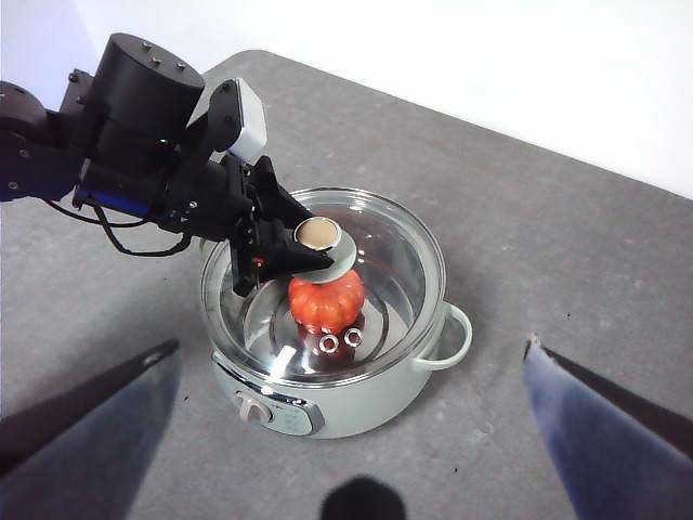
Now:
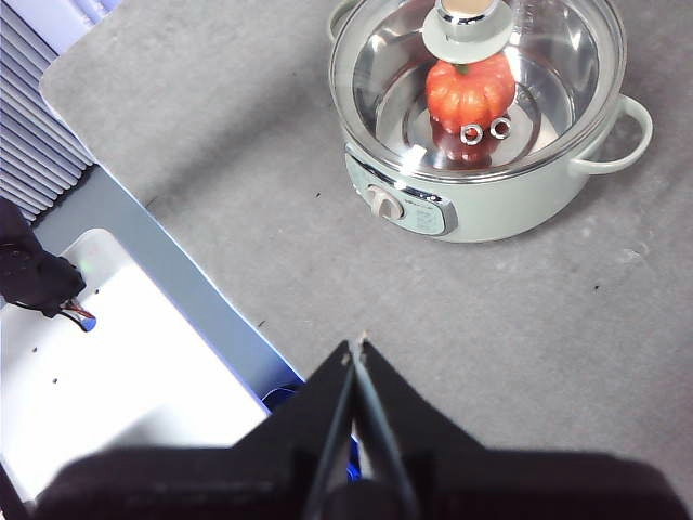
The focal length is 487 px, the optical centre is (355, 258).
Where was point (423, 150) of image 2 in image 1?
[290, 350]
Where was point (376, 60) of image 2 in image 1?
hidden
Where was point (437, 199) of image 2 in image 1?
[303, 403]
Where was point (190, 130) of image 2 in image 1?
[47, 338]
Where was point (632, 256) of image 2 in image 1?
[481, 436]
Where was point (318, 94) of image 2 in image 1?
[189, 297]
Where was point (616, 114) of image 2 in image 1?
[443, 318]
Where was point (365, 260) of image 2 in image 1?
[236, 466]
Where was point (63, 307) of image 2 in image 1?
out of view
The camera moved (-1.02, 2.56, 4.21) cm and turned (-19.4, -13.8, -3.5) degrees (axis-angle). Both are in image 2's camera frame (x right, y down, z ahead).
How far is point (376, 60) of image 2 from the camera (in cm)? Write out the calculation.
Match in image 1: hidden, so can't triangulate
Estimated depth ≈ 48.5 cm
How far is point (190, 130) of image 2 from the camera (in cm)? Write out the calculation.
Match in image 1: (47, 338)
Lens distortion: small
With the camera's turn undone = (47, 338) rotated by (19.4, 13.8, 3.5) degrees = (192, 157)
Shift in y = 157 - 130 = 27 px
Pixels from centre = 157 - 258 = -101 px
Depth = (focal length * move down - pixels from centre * move ahead) / shift = (487 * 2.56 - (-101) * 4.21) / 27 = (1246.72 - (-425.21)) / 27 = 1671.93 / 27 = 61.9 cm
